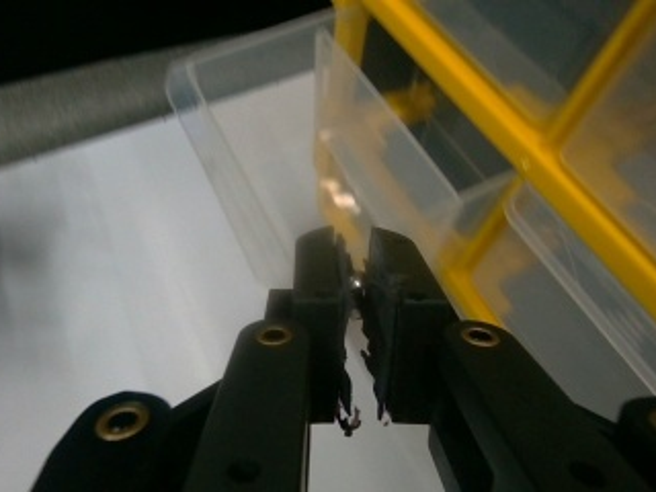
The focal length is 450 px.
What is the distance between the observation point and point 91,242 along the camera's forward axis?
369 millimetres

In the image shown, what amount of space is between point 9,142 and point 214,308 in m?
1.18

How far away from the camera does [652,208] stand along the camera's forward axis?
13.5 centimetres

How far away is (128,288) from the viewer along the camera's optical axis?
351 millimetres

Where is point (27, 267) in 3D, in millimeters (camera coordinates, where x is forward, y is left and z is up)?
(354, 248, -18)

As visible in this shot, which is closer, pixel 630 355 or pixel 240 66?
pixel 630 355

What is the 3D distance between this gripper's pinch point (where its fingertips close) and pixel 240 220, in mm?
63

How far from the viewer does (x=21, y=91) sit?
1252 mm

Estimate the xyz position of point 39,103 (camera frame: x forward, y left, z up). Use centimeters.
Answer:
(123.8, 83.1, 41.1)

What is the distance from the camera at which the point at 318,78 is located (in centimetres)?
24.5

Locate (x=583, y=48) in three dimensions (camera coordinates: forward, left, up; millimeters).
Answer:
(134, -75, 59)

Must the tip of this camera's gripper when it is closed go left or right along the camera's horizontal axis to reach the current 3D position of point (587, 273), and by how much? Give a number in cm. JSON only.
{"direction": "right", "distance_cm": 8.6}

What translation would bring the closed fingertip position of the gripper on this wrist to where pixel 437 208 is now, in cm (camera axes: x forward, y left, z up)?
(7.0, -4.1, 2.2)

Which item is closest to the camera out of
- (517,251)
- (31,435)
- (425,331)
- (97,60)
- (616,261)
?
(425,331)

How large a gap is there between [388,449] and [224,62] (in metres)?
0.26

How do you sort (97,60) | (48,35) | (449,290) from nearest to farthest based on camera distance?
1. (449,290)
2. (48,35)
3. (97,60)

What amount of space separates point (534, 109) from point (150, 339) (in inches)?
11.59

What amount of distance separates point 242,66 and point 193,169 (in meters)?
0.21

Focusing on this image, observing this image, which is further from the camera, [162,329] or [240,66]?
[162,329]

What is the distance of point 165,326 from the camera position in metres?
0.34

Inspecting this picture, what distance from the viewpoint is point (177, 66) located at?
0.20 metres

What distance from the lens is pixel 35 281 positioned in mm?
348

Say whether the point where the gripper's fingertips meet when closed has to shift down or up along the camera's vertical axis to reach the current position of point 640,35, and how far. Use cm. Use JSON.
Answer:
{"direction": "up", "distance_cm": 6.2}

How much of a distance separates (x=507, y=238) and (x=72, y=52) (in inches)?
50.57

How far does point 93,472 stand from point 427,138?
314 millimetres

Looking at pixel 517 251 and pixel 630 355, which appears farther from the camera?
pixel 517 251

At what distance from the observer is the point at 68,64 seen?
1.15 metres
